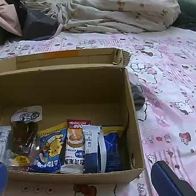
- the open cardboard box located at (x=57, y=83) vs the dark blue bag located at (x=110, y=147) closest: the dark blue bag
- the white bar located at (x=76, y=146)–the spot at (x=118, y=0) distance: 92.9 centimeters
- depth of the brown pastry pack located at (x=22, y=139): 29.5 centimeters
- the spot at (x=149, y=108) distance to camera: 41.5 centimeters
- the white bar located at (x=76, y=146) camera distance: 27.4 centimeters
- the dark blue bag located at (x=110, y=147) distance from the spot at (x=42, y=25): 87.5 centimeters
